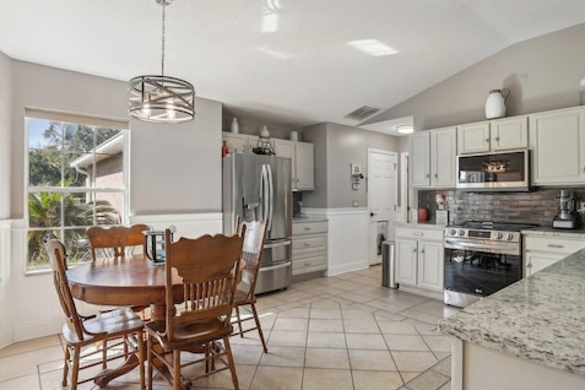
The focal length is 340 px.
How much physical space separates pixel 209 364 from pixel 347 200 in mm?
3705

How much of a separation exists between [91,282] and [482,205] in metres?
4.10

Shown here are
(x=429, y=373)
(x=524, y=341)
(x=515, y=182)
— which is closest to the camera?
(x=524, y=341)

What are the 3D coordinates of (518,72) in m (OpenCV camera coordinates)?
(2.57, -1.39, 3.84)

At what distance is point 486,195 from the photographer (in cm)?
406

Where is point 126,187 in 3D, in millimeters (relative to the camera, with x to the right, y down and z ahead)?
(-1795, -83, 3639)

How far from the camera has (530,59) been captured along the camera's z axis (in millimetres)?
3763

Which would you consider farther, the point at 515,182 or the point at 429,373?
the point at 515,182

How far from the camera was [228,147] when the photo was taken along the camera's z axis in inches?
184

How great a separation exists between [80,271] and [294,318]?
207 centimetres

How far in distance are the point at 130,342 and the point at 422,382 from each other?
2.15m

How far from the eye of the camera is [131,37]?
288cm

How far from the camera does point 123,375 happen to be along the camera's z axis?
2388 mm

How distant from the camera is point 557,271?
135 cm

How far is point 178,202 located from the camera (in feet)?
13.0

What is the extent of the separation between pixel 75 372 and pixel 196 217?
90.1 inches

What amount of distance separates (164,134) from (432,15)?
118 inches

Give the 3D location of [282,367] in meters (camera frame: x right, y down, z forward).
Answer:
(-0.07, 1.29, 2.49)

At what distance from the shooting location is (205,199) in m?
4.20

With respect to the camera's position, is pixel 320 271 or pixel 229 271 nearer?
pixel 229 271

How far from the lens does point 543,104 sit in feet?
12.0

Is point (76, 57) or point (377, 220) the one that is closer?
point (76, 57)

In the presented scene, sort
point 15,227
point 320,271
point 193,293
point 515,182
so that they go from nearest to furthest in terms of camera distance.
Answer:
point 193,293
point 15,227
point 515,182
point 320,271
